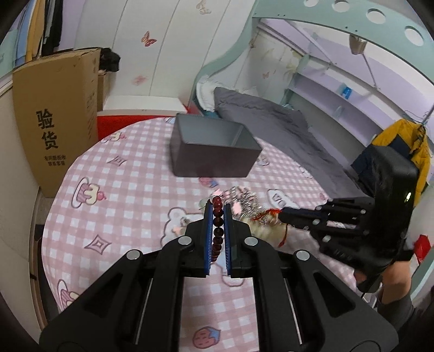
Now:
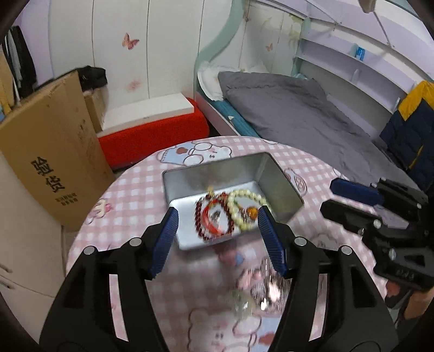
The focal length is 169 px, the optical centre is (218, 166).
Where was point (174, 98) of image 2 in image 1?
[171, 100]
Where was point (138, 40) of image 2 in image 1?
[156, 40]
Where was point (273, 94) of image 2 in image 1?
[258, 115]
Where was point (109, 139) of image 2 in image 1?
[106, 119]
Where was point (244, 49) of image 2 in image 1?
[243, 72]
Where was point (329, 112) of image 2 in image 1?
[307, 140]
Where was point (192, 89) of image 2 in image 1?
[188, 97]
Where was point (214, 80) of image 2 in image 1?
[210, 93]
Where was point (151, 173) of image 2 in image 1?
[159, 126]
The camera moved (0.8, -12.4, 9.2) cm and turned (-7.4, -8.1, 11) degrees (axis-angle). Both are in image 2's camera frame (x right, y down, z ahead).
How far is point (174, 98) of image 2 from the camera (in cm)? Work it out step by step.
Same point in image 1: (171, 100)
Lens distortion: too large to triangulate
Estimated depth ≈ 117.1 cm
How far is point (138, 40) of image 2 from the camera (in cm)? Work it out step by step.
Same point in image 1: (156, 40)
Lens distortion: too large to triangulate
Estimated depth ≈ 80.3 cm
